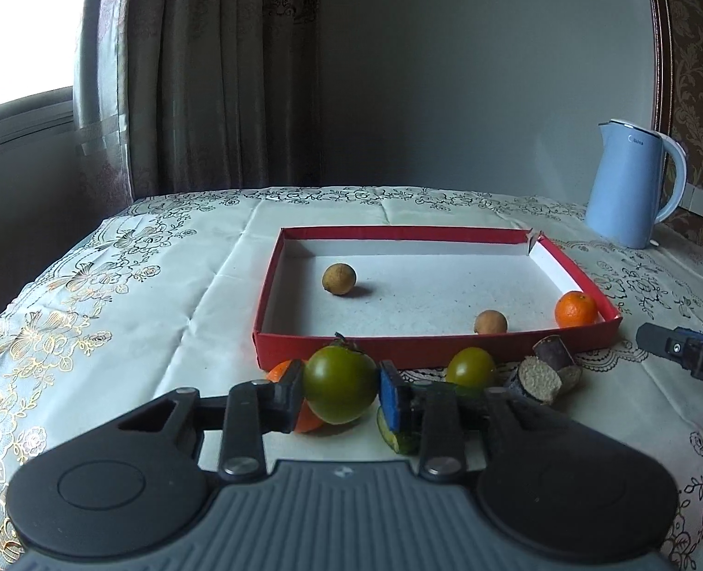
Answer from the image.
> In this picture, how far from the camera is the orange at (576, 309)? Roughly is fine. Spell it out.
Twenty-six centimetres.
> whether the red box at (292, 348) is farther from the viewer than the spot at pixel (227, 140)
No.
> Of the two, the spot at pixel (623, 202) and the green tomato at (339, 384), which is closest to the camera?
The green tomato at (339, 384).
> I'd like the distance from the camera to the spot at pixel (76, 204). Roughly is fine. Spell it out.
Sixty centimetres.
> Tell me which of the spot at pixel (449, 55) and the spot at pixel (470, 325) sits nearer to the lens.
The spot at pixel (470, 325).
